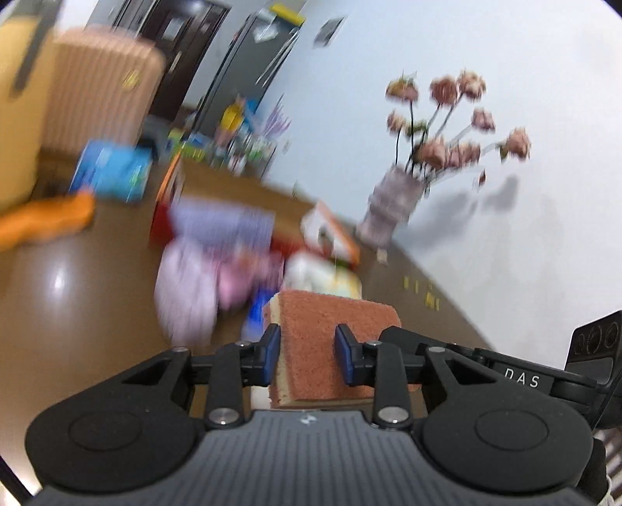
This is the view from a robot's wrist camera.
Query: camera-to-desk located at (70, 311) minus camera-to-sponge located at (310, 344)? I need it in centimeters.
Result: ~5.7 cm
Query: camera-to-surface at (323, 241) minus camera-to-surface at (75, 278)? I need it in centimeters.
Result: ~33.8 cm
Query: camera-to-surface at (110, 170) minus camera-to-surface at (304, 457)? I need it in centimeters.
Result: ~31.3 cm
Query: camera-to-surface at (442, 259) minus camera-to-purple cloth located at (226, 226)? I need it in centimeters.
Result: ~52.2 cm
Query: What's the depth of the surface at (479, 261) in this frame? I need it in centimeters.
Result: ~75.6 cm
Query: Could you work out the distance between the surface at (479, 261) and the purple cloth located at (226, 226)? I need it in centimeters.
Result: ~73.2 cm
Query: How far away from the viewer does the surface at (287, 123) sit? I need it in centimeters.
Result: ~205.8 cm
